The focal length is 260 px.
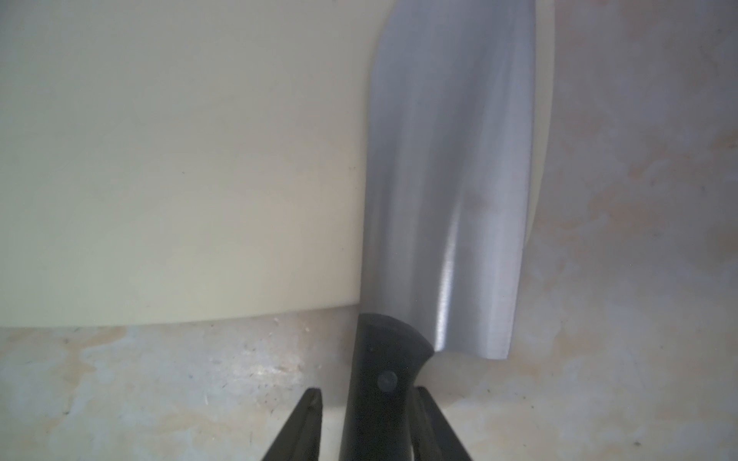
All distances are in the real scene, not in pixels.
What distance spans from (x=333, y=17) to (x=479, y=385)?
15.1cm

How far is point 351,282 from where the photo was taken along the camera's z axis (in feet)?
0.35

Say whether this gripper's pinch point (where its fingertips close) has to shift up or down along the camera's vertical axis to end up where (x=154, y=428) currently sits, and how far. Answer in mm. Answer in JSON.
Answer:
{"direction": "down", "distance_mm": 27}

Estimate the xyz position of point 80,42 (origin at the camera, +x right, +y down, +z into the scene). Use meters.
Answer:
(-0.107, -0.069, 0.097)

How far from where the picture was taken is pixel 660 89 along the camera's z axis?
10.2 cm

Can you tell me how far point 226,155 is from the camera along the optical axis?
10.1 cm

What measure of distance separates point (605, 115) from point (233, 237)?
0.16 metres

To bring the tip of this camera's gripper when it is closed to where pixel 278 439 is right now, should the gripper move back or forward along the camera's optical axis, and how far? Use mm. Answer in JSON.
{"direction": "back", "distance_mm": 28}

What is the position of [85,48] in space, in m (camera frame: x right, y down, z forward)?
(-0.105, -0.067, 0.097)

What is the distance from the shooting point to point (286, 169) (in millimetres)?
102

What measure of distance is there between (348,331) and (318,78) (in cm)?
9.5

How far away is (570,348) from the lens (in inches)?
4.38

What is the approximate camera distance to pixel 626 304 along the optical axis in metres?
0.11

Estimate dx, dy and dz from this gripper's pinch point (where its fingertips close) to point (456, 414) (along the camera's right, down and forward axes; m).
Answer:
(0.039, 0.021, 0.018)

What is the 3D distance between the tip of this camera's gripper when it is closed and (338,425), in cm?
3.3

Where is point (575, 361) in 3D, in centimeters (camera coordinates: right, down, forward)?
(9.1, 4.9, 11.2)

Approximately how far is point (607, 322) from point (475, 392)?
63 mm

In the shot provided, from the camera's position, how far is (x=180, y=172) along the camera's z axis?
102 millimetres

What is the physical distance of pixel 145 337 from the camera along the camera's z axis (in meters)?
0.11

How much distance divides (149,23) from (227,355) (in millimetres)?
124

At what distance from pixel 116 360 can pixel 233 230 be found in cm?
7.4

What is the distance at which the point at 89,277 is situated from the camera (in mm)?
106
